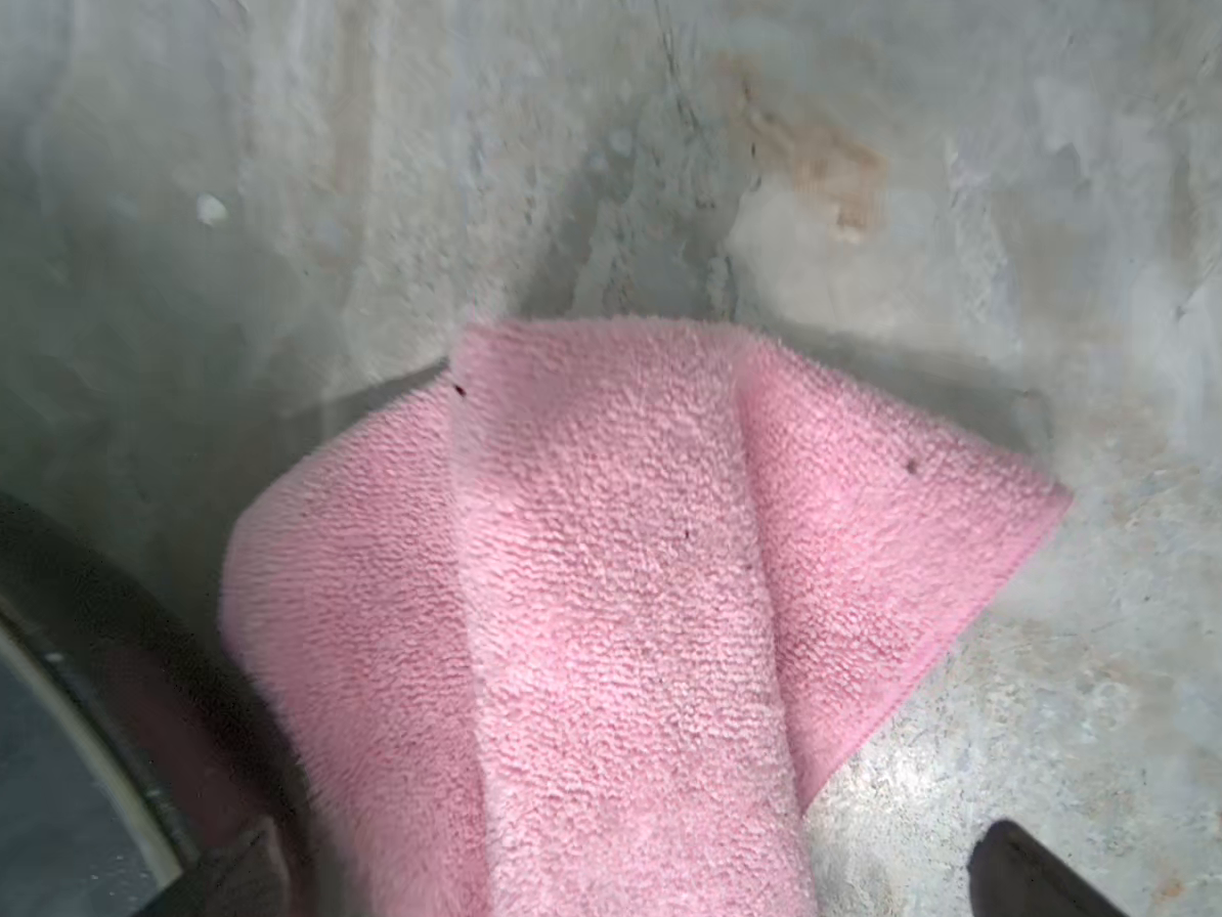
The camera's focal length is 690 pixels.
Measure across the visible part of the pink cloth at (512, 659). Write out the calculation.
Actual span ≈ 16.5 cm
Edge pixels: (230, 546), (824, 785)
Span in the image = √((824 − 230)² + (785 − 546)²) = 640 px
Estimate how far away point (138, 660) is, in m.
0.15
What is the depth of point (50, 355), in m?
0.20
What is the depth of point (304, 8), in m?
0.18
